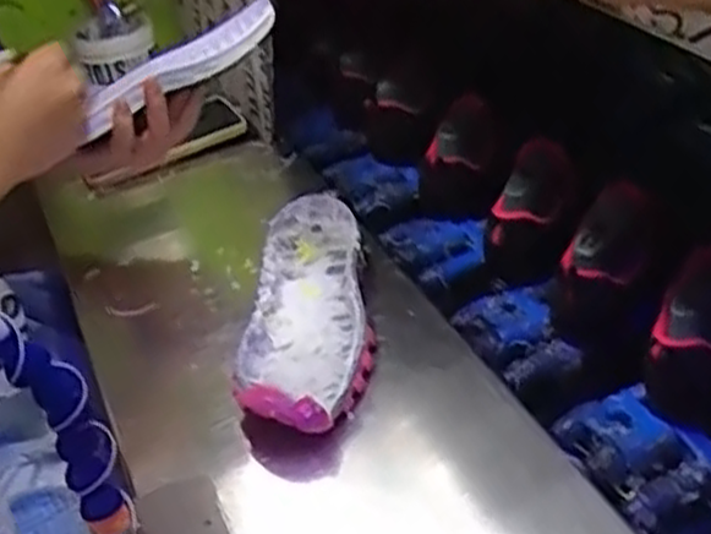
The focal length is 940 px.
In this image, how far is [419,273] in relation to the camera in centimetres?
81.8

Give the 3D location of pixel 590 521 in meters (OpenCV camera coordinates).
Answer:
(0.133, 0.143, 0.527)

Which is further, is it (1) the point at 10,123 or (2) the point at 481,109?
(2) the point at 481,109

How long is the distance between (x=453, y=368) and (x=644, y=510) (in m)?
0.152

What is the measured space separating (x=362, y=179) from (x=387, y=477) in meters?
0.453

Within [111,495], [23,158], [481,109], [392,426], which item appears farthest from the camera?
[481,109]

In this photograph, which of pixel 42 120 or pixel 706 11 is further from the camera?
pixel 706 11

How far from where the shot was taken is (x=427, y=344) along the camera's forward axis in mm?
664

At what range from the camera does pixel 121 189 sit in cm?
98.2

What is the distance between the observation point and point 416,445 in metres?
0.615

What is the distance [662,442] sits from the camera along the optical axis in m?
0.607

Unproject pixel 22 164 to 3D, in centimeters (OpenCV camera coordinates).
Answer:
(-24.4, -7.5, 69.6)

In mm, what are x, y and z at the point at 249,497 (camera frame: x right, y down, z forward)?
(-70, 152, 620)

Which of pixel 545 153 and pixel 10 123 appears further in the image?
pixel 545 153

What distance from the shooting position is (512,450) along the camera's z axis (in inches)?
23.04

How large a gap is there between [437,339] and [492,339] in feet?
0.235

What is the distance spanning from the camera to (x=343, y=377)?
624mm

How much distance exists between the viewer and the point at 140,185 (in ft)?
3.259

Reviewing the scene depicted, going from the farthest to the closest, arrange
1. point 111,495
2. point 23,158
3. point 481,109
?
point 481,109
point 23,158
point 111,495

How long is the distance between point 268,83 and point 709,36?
46.9 centimetres

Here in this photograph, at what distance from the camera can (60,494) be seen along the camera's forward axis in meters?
0.766

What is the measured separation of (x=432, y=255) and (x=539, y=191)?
0.121 m

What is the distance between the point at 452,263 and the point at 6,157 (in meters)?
0.372
